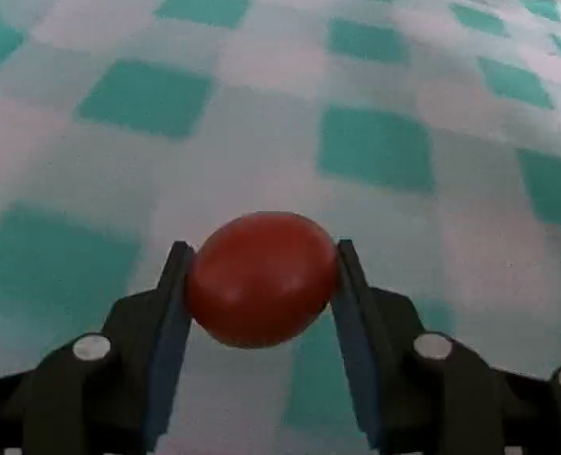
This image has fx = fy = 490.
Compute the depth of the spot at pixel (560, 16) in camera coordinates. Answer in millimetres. 467 millimetres
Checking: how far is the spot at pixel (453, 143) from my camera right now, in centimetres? 24.5 centimetres
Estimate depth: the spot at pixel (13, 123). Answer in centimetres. 19.2 centimetres
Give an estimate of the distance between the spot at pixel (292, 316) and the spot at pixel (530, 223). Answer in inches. 6.3 inches
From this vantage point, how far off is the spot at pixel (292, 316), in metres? 0.106 metres
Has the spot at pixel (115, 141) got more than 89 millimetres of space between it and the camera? yes
